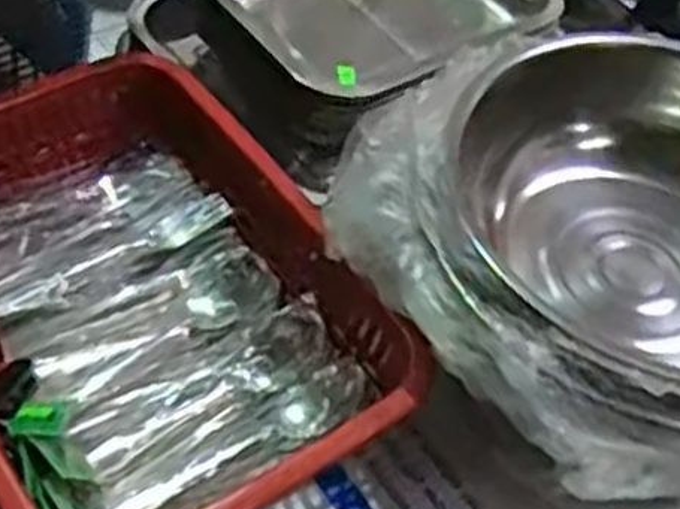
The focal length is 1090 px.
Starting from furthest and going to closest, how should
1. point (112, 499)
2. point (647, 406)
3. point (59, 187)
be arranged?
point (59, 187) → point (112, 499) → point (647, 406)

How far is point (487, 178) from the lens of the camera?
65.7 cm

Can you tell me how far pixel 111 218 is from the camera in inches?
28.48

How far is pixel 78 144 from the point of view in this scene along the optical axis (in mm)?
771

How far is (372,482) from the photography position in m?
0.665

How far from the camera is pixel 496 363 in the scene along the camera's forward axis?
0.567 m

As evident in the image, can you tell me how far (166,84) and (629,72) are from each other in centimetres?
31.7

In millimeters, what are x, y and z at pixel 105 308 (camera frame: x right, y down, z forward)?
(-151, 35, 696)

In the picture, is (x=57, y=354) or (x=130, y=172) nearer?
(x=57, y=354)

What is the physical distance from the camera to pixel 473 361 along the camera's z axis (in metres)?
0.574

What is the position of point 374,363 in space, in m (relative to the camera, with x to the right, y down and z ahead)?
(0.021, 0.066, 0.674)

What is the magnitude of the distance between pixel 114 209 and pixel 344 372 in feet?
0.653

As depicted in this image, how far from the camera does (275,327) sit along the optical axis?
67.2cm

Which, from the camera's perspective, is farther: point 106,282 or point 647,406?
point 106,282

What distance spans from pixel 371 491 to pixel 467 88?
24.8 cm

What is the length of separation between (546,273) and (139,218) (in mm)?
270

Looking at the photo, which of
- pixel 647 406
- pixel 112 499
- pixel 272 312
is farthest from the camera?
pixel 272 312

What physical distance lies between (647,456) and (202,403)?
0.258m

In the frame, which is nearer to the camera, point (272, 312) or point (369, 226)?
point (369, 226)

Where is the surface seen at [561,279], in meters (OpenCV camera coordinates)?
(0.140, 0.016, 0.705)

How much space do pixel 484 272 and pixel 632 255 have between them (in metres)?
0.160

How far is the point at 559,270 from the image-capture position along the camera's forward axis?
0.703m

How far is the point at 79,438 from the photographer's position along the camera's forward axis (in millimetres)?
642
